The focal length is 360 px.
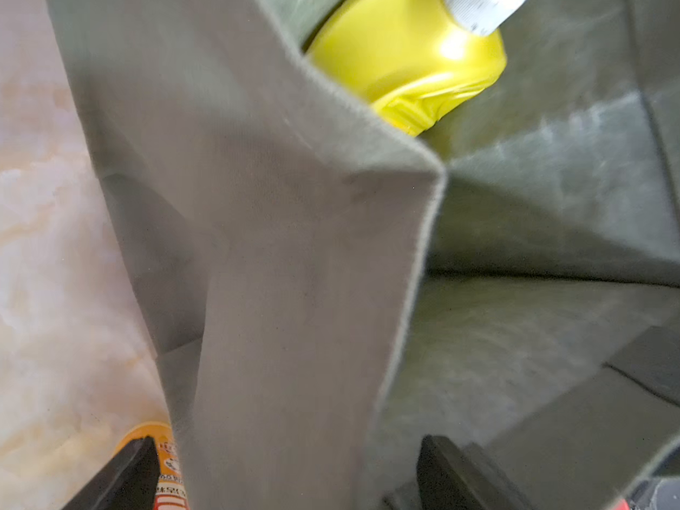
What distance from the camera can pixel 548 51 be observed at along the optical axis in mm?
212

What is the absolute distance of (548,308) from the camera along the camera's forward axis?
197mm

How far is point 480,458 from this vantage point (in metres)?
0.118

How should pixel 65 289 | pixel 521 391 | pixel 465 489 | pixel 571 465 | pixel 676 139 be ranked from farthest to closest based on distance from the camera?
pixel 65 289 > pixel 676 139 > pixel 521 391 > pixel 571 465 > pixel 465 489

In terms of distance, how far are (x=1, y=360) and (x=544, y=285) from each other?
14.46 inches

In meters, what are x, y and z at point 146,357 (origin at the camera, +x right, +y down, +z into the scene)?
(-0.162, 0.080, 0.282)

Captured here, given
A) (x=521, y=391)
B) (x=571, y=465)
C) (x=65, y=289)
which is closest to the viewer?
(x=571, y=465)

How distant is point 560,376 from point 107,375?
0.295m

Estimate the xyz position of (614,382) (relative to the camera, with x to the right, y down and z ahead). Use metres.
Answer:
(0.100, 0.045, 0.153)

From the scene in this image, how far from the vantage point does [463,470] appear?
0.272 feet

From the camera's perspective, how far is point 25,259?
247 mm

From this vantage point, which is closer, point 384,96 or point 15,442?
point 384,96

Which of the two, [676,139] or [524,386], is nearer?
[524,386]

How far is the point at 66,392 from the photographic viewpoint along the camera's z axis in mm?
249

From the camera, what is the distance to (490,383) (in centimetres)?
15.1

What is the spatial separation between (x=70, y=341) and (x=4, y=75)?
210 mm

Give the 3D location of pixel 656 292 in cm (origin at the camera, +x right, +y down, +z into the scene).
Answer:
(15.0, 1.7, 20.0)

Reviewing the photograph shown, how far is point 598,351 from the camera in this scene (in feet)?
0.550

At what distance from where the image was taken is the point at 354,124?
0.240 ft

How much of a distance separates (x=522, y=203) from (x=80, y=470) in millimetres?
355

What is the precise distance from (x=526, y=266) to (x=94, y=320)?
317 millimetres

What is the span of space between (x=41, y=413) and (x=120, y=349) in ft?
0.219

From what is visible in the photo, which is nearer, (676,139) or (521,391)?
(521,391)
